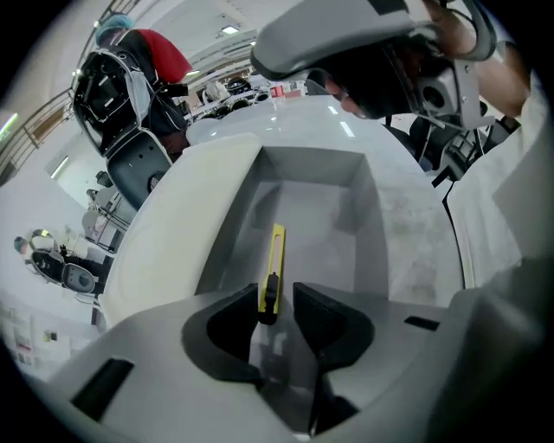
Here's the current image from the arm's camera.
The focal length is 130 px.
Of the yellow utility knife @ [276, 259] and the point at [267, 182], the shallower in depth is the yellow utility knife @ [276, 259].
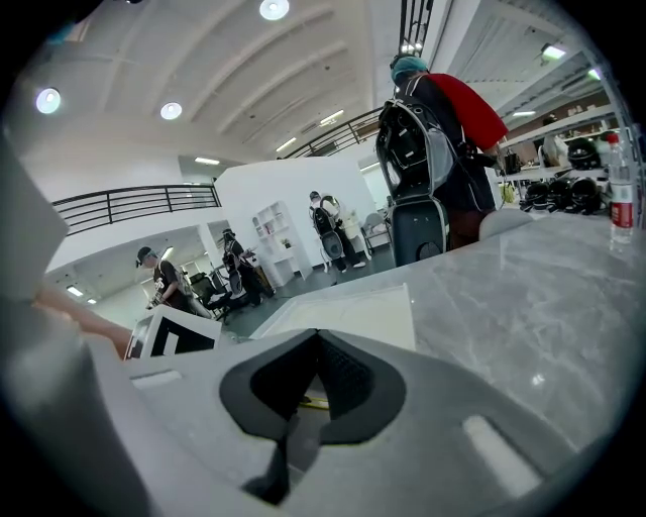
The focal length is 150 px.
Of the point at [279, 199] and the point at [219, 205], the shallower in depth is the point at [279, 199].
